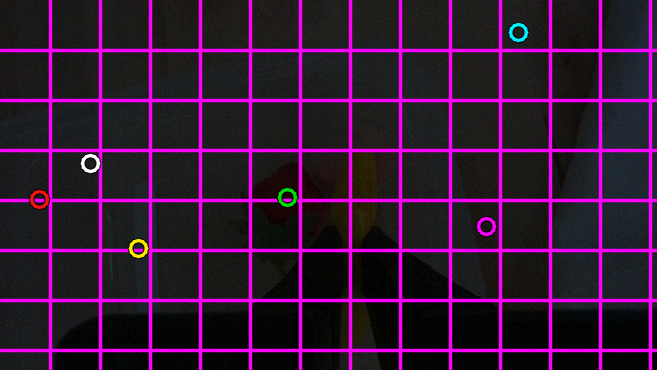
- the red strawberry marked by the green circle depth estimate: 12.6 centimeters
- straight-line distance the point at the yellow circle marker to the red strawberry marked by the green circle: 9.4 centimeters
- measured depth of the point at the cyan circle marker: 16.1 centimeters
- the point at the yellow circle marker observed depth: 16.7 centimeters
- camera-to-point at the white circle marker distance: 15.6 centimeters
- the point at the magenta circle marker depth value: 15.0 centimeters
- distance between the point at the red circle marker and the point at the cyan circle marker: 23.5 centimeters
